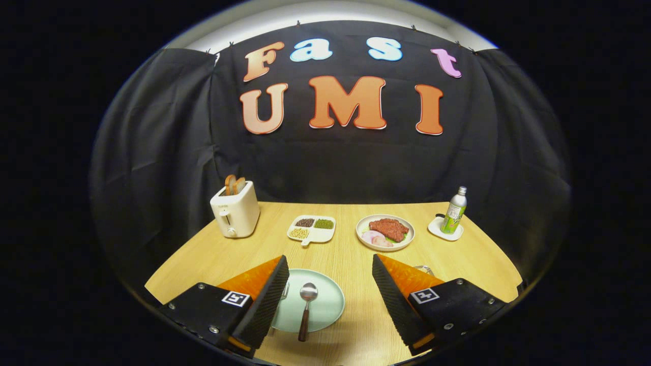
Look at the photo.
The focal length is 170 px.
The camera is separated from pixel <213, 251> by 41.6 cm.
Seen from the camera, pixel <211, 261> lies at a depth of 37.1 cm.
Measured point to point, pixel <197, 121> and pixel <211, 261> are 93.2 cm apart.
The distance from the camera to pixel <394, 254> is 42.5 cm.
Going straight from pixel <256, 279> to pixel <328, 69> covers 88.5 cm.
